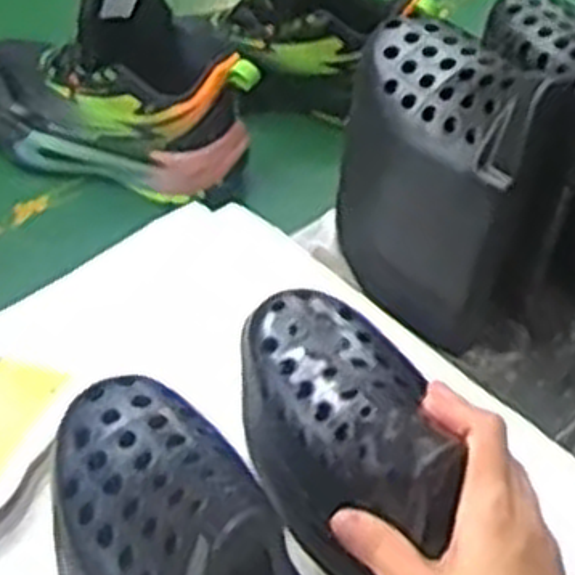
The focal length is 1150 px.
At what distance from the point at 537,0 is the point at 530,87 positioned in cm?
12.3

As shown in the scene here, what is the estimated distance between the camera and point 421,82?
0.67 meters

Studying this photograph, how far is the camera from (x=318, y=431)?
0.53 meters

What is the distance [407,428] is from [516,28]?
31.4 centimetres

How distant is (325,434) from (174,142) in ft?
1.17

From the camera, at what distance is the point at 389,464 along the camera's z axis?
50.3cm

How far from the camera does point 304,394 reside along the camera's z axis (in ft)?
1.77

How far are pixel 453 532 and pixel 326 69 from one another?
0.48 metres

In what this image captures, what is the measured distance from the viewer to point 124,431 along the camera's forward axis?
540 mm

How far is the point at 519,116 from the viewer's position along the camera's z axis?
62.3cm

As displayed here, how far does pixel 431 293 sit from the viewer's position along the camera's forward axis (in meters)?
0.72

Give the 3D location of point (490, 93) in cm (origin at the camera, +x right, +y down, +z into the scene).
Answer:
(11.6, -11.0, 64.1)

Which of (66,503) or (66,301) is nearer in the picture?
(66,503)

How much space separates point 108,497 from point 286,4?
0.48m

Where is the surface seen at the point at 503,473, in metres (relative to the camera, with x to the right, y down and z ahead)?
(0.093, 0.079, 0.497)

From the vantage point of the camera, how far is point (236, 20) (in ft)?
2.95

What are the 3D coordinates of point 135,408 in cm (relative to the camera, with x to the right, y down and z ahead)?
(-6.9, 5.5, 54.7)

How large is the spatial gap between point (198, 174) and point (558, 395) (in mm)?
302

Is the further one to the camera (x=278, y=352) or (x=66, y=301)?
(x=66, y=301)

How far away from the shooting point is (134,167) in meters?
0.85
